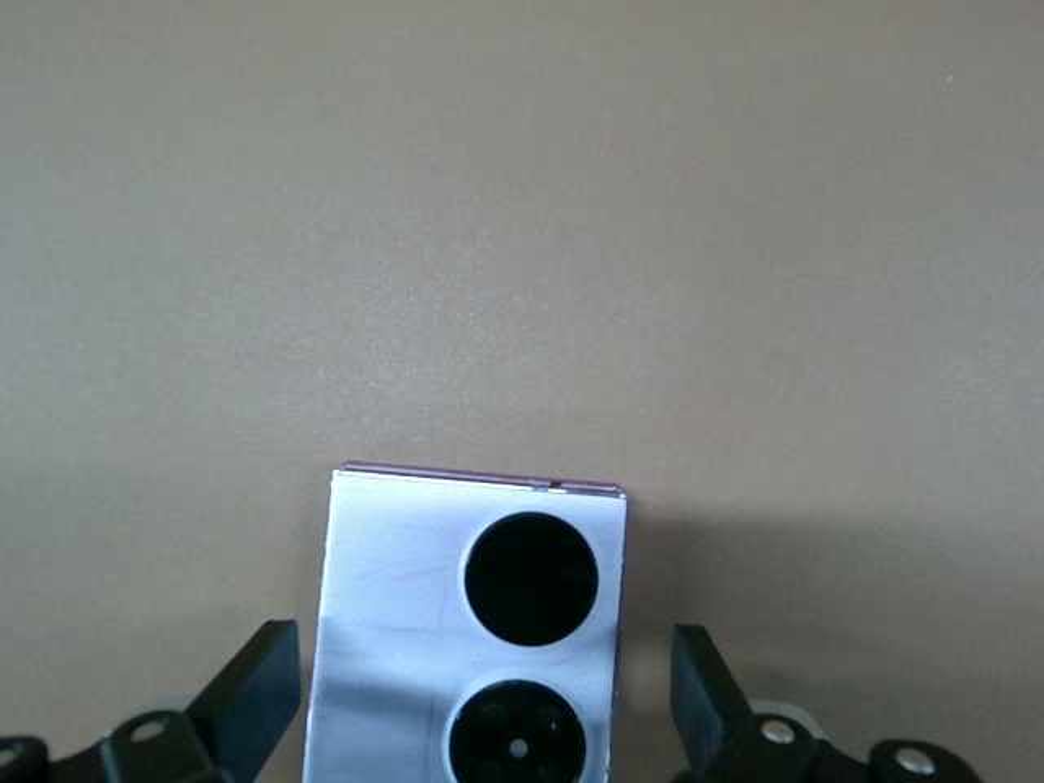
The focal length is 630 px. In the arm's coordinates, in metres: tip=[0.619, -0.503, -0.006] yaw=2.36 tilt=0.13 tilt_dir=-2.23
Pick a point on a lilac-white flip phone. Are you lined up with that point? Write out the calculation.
Lilac-white flip phone: at (465, 635)
Spot straight below the gripper: (487, 637)
Gap right in the picture: about -0.002 m
Gap up in the picture: about 0.011 m
Picture right, in the arm's axes = (cos(yaw), sin(yaw)) = (cos(2.36), sin(2.36)) = (-0.710, 0.704)
Picture up, in the arm's axes = (-sin(yaw), cos(yaw)) = (-0.704, -0.710)
Move = gap right * picture right + gap up * picture up = -0.002 * (-0.710, 0.704) + 0.011 * (-0.704, -0.710) = (-0.006, -0.009) m
Target = tip + move = (0.619, -0.503) + (-0.006, -0.009) = (0.613, -0.512) m
Length of the move = sqrt((-0.006)^2 + (-0.009)^2) = 0.011 m
Lined up (within 0.02 m)? 0.011 < 0.02, so yes
